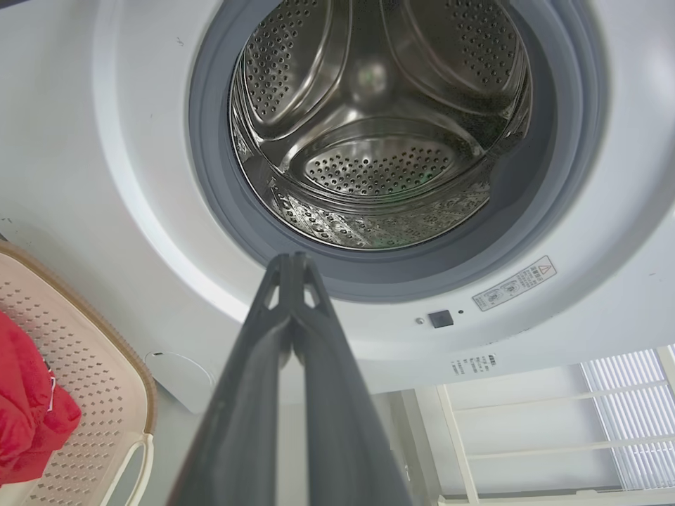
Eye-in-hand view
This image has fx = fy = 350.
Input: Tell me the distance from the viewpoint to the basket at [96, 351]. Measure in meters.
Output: Around 0.384m
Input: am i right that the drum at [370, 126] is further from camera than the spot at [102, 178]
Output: Yes
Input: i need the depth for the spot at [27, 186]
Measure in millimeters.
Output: Around 338mm
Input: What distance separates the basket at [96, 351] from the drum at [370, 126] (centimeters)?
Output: Around 58.3cm
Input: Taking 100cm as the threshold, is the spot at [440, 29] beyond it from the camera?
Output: No
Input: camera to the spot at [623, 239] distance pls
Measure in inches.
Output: Around 12.8in
